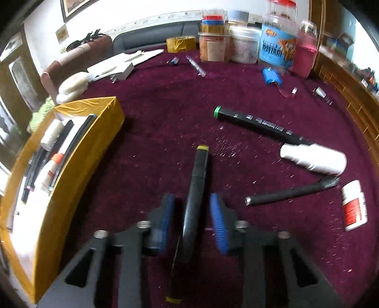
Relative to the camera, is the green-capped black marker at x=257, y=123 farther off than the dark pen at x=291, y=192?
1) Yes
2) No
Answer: 1)
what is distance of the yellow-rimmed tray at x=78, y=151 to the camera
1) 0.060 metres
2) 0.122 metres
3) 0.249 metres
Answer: 2)
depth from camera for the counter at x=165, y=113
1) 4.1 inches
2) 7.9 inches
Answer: 2)
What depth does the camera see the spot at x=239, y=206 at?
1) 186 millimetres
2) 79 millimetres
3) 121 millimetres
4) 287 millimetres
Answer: 3)
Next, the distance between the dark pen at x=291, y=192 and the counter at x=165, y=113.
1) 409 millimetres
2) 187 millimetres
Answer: 2)
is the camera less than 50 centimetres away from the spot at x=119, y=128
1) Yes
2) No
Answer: 1)
